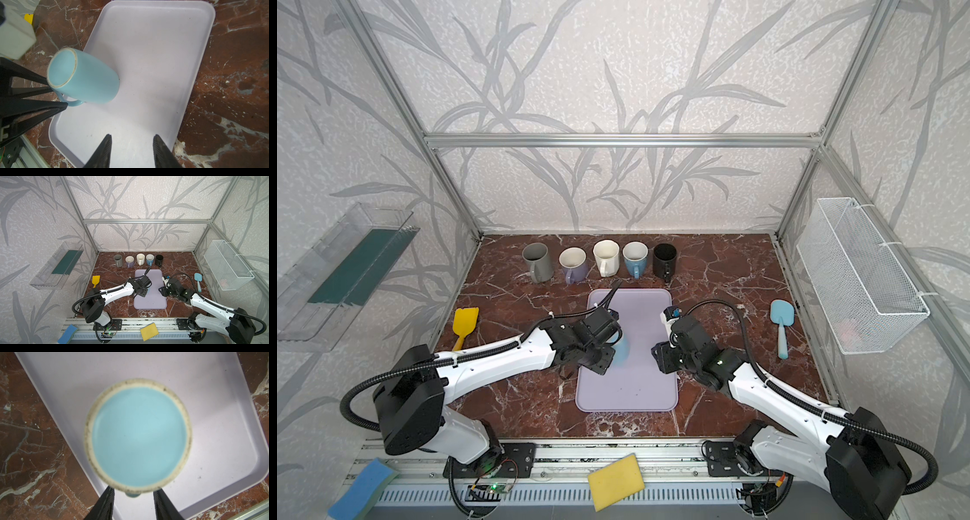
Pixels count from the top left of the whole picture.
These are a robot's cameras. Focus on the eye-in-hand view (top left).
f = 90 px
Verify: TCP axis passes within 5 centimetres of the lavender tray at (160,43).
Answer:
No.
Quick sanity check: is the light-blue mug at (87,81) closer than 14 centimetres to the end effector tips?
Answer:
Yes.
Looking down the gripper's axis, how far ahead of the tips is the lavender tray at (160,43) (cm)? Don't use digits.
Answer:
Sixteen centimetres.
